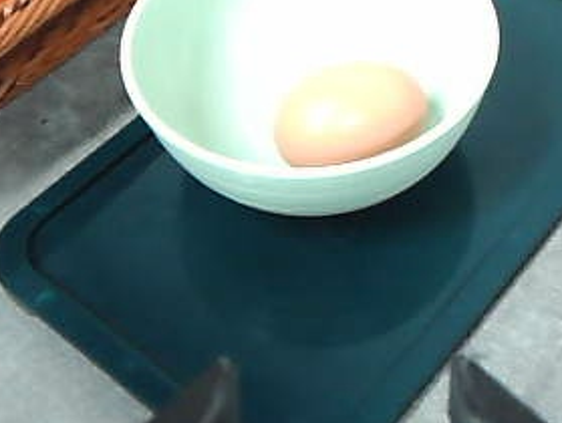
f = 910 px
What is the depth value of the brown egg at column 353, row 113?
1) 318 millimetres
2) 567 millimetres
1) 318 millimetres
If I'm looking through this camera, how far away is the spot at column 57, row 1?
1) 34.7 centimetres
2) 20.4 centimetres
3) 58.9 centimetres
1) 34.7 centimetres
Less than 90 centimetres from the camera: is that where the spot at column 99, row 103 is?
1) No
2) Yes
2) Yes
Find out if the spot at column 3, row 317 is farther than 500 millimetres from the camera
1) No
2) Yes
1) No
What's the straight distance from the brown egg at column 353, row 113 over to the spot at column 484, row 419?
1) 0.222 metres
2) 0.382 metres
1) 0.222 metres
